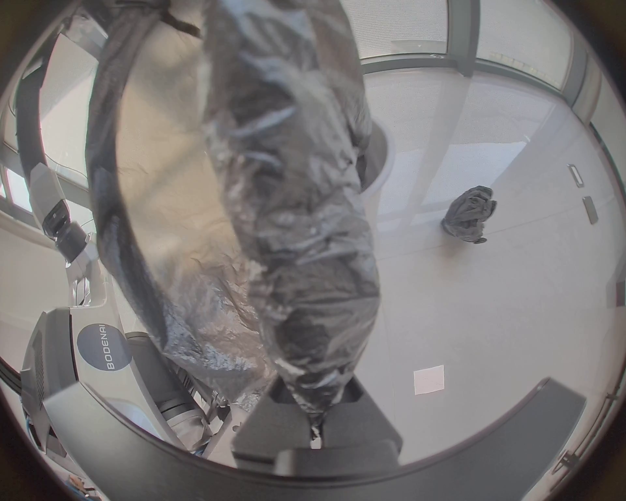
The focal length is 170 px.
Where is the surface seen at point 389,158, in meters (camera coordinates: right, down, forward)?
(0.100, -0.119, 0.189)

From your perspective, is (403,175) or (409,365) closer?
(409,365)

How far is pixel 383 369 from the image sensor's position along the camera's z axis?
1.083 ft

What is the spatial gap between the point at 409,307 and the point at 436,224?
218mm

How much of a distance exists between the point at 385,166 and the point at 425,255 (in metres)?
0.277

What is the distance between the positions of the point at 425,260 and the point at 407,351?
219 mm

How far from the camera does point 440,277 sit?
33.7cm

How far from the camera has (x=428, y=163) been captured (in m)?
0.400

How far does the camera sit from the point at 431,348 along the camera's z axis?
306mm

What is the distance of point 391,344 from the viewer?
341 mm

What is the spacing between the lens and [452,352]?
0.284 meters

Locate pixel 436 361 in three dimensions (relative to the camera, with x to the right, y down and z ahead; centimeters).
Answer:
(29.1, 25.9, 29.3)

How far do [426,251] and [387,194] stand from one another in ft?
0.593

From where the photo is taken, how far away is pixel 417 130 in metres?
0.433

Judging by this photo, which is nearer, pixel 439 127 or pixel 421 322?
pixel 421 322

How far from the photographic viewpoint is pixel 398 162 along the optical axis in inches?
17.01

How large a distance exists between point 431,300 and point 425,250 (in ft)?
0.398

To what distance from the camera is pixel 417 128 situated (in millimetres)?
434

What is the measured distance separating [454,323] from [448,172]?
0.406 metres

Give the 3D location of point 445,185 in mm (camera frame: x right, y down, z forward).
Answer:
(369, -182, 372)
